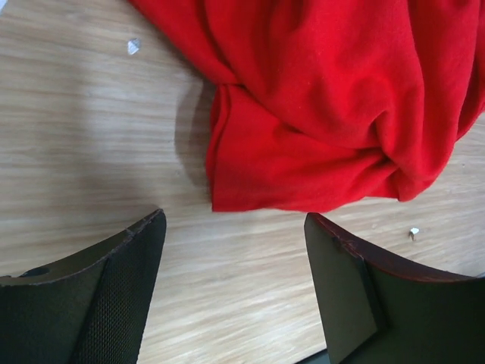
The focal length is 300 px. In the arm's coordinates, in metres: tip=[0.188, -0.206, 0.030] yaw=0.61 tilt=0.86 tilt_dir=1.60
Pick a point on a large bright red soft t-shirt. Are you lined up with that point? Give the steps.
Large bright red soft t-shirt: pixel (345, 101)
Where the gripper would land if lowered straight down: (223, 213)
Gap right in the image ≈ 0.038 m
Gap up in the image ≈ 0.056 m
Image right, in the arm's axes = (cos(yaw), sin(yaw)) = (cos(0.61), sin(0.61)) = (0.820, 0.573)
Image up, in the arm's axes = (-sin(yaw), cos(yaw)) = (-0.573, 0.820)
Move = gap right × image right + gap up × image up = 0.038 × (0.820, 0.573) + 0.056 × (-0.573, 0.820) = (-0.001, 0.068) m
Goal = tip + move = (0.188, -0.206) + (-0.001, 0.068) = (0.187, -0.138) m
Distance to move = √((-0.001)² + 0.068²) = 0.068 m
Lined up (within 0.02 m)? 0.068 ≥ 0.02, so no
